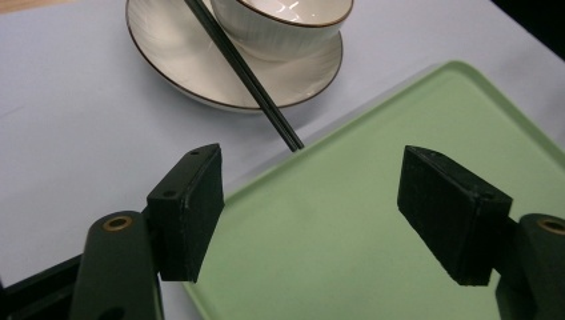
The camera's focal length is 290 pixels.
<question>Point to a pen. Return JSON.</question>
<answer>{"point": null}</answer>
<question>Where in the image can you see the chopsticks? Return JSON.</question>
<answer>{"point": [245, 72]}</answer>
